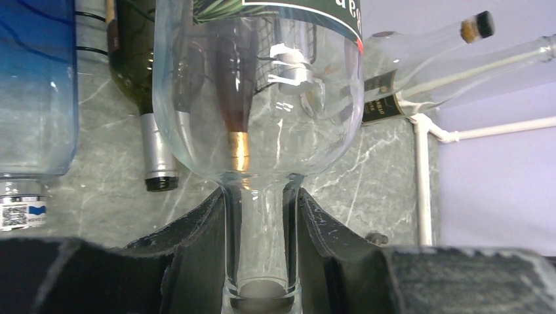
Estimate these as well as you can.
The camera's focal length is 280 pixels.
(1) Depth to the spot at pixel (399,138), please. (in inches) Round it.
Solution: Close to 27 inches.
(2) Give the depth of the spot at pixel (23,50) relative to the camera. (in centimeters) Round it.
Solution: Somewhere near 24 centimeters.
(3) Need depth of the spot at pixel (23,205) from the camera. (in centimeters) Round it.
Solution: 18 centimeters from the camera.
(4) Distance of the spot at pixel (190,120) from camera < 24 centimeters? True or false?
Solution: True.
